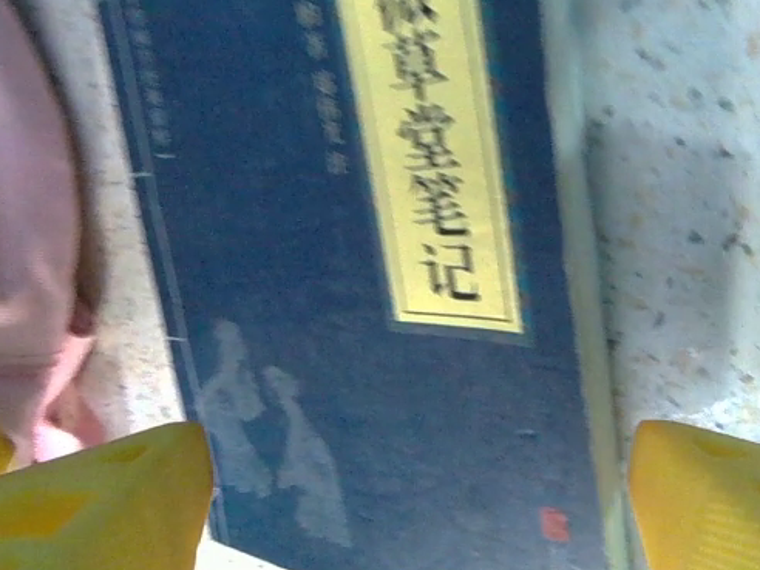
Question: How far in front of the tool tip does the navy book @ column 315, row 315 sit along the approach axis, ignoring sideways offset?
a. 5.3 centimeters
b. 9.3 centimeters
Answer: a

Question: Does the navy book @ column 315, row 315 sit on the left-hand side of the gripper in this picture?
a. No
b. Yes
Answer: b

